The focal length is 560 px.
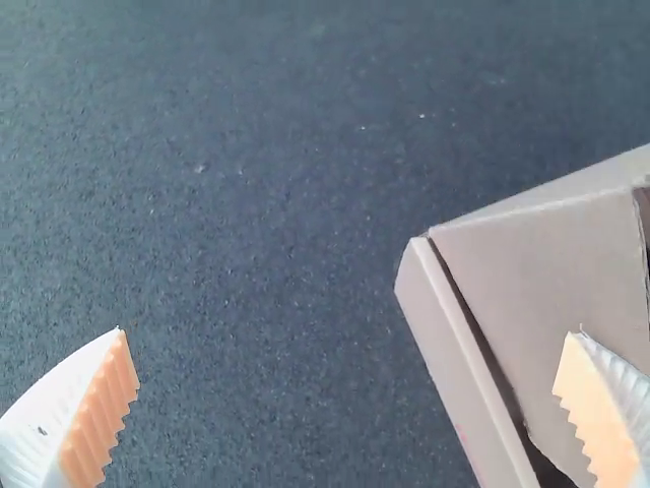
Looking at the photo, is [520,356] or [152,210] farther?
[152,210]

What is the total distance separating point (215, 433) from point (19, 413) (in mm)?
176

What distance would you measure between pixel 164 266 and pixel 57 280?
69 mm

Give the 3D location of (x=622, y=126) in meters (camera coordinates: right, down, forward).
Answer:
(0.174, -0.081, 0.311)

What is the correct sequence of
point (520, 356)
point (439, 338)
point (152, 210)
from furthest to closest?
point (152, 210) → point (439, 338) → point (520, 356)

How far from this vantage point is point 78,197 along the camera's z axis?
29.3 centimetres

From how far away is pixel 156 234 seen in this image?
0.941 ft

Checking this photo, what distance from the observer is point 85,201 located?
0.293 m

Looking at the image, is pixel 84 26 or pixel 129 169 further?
pixel 84 26

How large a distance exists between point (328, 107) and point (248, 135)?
4.8 centimetres

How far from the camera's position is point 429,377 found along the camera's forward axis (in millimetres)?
266

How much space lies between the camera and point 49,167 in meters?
0.300

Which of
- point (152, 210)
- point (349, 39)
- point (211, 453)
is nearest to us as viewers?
point (211, 453)

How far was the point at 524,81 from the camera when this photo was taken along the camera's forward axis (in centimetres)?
31.9

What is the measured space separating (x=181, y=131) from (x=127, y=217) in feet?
0.193

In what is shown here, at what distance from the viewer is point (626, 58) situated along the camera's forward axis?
0.329 m

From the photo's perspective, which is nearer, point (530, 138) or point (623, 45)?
point (530, 138)

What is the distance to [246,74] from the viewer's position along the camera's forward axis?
12.51 inches

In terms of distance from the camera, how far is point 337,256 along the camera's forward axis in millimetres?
284

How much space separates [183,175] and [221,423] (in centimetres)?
13.6

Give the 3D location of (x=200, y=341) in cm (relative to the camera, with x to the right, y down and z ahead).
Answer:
(-7.5, 4.4, 27.0)

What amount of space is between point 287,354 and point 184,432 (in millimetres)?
67

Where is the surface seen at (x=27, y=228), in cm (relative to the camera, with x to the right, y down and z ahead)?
(-19.6, -1.6, 28.7)
